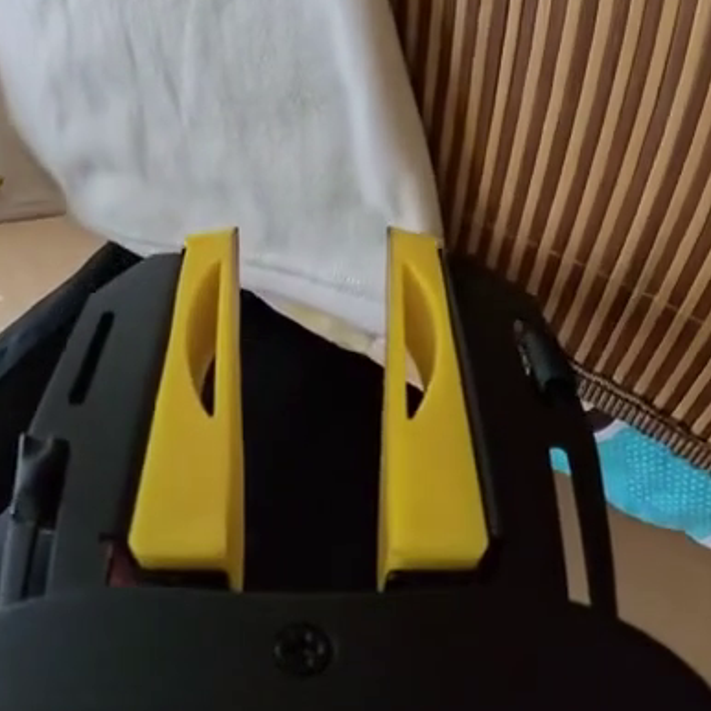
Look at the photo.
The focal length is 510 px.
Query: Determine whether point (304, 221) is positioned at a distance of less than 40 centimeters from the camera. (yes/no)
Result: Yes.
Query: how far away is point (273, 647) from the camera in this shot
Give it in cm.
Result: ~5.1 centimeters.
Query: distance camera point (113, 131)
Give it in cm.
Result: ~25.2 centimeters.
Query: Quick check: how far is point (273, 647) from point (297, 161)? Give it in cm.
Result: ~17.3 centimeters.
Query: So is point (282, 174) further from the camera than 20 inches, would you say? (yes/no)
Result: No.
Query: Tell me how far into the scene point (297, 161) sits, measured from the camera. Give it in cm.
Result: ~18.7 centimeters.
